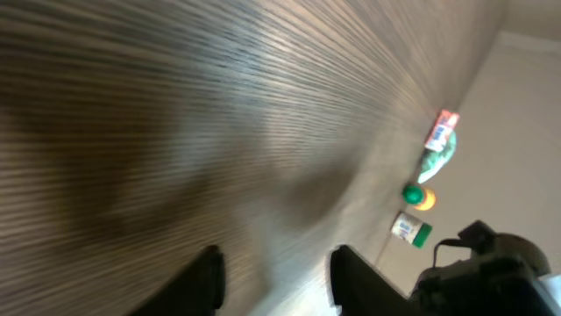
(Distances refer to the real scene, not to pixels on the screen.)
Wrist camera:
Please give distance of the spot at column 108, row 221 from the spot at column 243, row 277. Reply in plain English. Roughly 4.2 inches.
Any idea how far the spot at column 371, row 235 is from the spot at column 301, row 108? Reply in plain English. Roughly 16.2 inches.
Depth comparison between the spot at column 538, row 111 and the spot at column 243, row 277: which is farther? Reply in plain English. Probably the spot at column 538, row 111.
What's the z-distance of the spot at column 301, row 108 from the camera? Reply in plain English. 5.4 inches, roughly.
